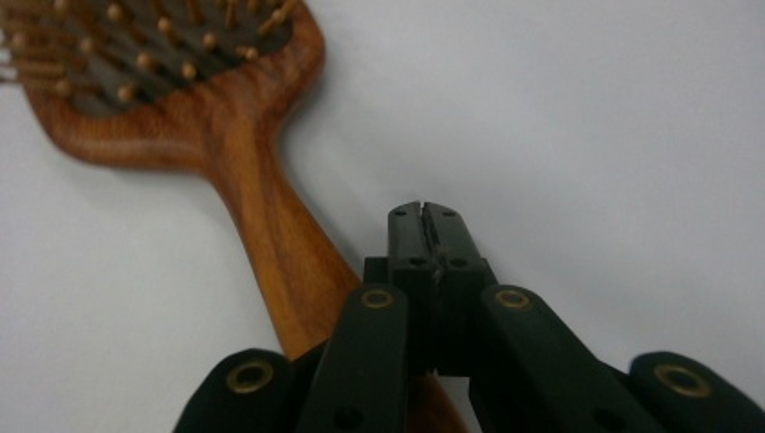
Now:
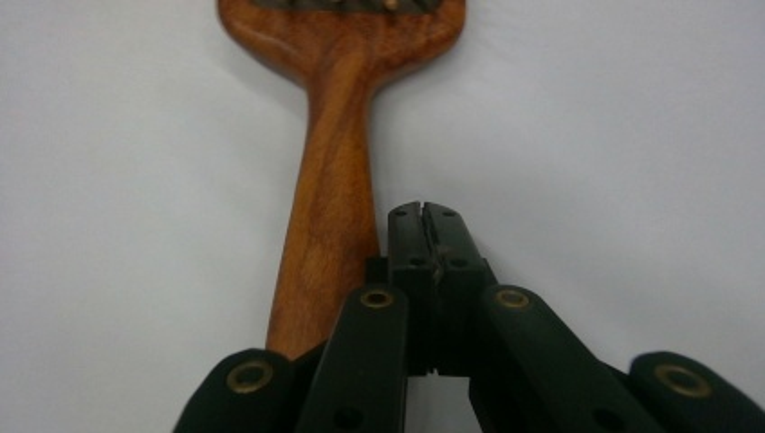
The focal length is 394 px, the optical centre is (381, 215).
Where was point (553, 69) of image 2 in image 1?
[428, 135]
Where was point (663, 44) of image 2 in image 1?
[552, 103]
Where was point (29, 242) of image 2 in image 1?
out of view
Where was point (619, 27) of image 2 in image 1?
[506, 85]
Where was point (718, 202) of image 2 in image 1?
[602, 287]
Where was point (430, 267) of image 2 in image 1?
on the gripper
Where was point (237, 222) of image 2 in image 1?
[29, 336]
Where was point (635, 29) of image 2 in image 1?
[524, 87]
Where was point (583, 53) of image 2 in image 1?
[464, 115]
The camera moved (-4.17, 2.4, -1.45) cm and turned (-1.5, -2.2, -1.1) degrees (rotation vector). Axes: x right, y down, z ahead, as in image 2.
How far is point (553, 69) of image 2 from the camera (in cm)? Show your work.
Match in image 1: (428, 135)
Lens distortion: small
With the camera's turn undone = (428, 135) rotated by (1.5, 2.2, 1.1) degrees = (445, 125)
Shift in x = 445 - 553 = -108 px
Pixels from centre = 445 - 381 = 64 px
Depth = (focal length * move right - pixels from centre * move ahead) / shift = (394 * (-4.17) - 64 * (-1.45)) / (-108) = (-1642.98 - (-92.8)) / (-108) = -1550.18 / (-108) = 14.4 cm
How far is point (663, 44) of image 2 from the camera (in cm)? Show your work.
Match in image 1: (552, 103)
Lens distortion: small
With the camera's turn undone = (552, 103) rotated by (1.5, 2.2, 1.1) degrees = (574, 93)
Shift in x = 574 - 663 = -89 px
Pixels from centre = 574 - 381 = 193 px
Depth = (focal length * move right - pixels from centre * move ahead) / shift = (394 * (-4.17) - 193 * (-1.45)) / (-89) = (-1642.98 - (-279.85)) / (-89) = -1363.13 / (-89) = 15.3 cm
